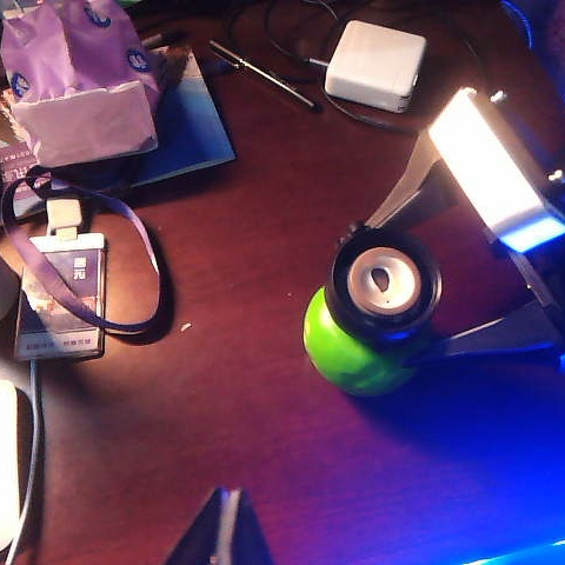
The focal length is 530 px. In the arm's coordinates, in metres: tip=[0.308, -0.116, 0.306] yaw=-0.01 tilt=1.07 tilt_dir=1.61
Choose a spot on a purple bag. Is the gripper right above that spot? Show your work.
Purple bag: pixel (77, 77)
Where the gripper would land: below the picture
Offset right in the picture ≈ -0.157 m
Offset up in the picture ≈ 0.316 m
Picture right, in the arm's axes = (cos(yaw), sin(yaw)) = (cos(-0.01), sin(-0.01)) = (1.000, -0.010)
Picture up, in the arm's axes = (-sin(yaw), cos(yaw)) = (0.010, 1.000)
Move = offset right × picture right + offset up × picture up = -0.157 × (1.000, -0.010) + 0.316 × (0.010, 1.000) = (-0.154, 0.318) m
Goal = tip + move = (0.308, -0.116) + (-0.154, 0.318) = (0.154, 0.202) m
Length of the move = √((-0.154)² + 0.318²) = 0.353 m
Lined up (within 0.02 m)? 0.353 ≥ 0.02, so no
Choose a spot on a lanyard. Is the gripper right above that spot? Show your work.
Lanyard: pixel (59, 294)
Where the gripper would land: below the picture
Offset right in the picture ≈ -0.179 m
Offset up in the picture ≈ 0.187 m
Picture right, in the arm's axes = (cos(yaw), sin(yaw)) = (cos(-0.01), sin(-0.01)) = (1.000, -0.010)
Picture up, in the arm's axes = (-sin(yaw), cos(yaw)) = (0.010, 1.000)
Move = offset right × picture right + offset up × picture up = -0.179 × (1.000, -0.010) + 0.187 × (0.010, 1.000) = (-0.177, 0.189) m
Goal = tip + move = (0.308, -0.116) + (-0.177, 0.189) = (0.131, 0.073) m
Length of the move = √((-0.177)² + 0.189²) = 0.259 m
Lined up (within 0.02 m)? 0.259 ≥ 0.02, so no
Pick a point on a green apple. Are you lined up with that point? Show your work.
Green apple: pixel (347, 352)
Where the gripper would land: below the picture
Offset right in the picture ≈ 0.033 m
Offset up in the picture ≈ 0.115 m
Picture right, in the arm's axes = (cos(yaw), sin(yaw)) = (cos(-0.01), sin(-0.01)) = (1.000, -0.010)
Picture up, in the arm's axes = (-sin(yaw), cos(yaw)) = (0.010, 1.000)
Move = offset right × picture right + offset up × picture up = 0.033 × (1.000, -0.010) + 0.115 × (0.010, 1.000) = (0.034, 0.115) m
Goal = tip + move = (0.308, -0.116) + (0.034, 0.115) = (0.342, -0.001) m
Length of the move = √(0.034² + 0.115²) = 0.120 m
Lined up (within 0.02 m)? 0.120 ≥ 0.02, so no
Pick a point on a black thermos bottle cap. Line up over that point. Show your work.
Black thermos bottle cap: pixel (386, 283)
Where the gripper would land: below the picture
Offset right in the picture ≈ 0.055 m
Offset up in the picture ≈ 0.143 m
Picture right, in the arm's axes = (cos(yaw), sin(yaw)) = (cos(-0.01), sin(-0.01)) = (1.000, -0.010)
Picture up, in the arm's axes = (-sin(yaw), cos(yaw)) = (0.010, 1.000)
Move = offset right × picture right + offset up × picture up = 0.055 × (1.000, -0.010) + 0.143 × (0.010, 1.000) = (0.056, 0.142) m
Goal = tip + move = (0.308, -0.116) + (0.056, 0.142) = (0.364, 0.026) m
Length of the move = √(0.056² + 0.142²) = 0.153 m
Lined up before moving (within 0.02 m)? 0.153 ≥ 0.02, so no
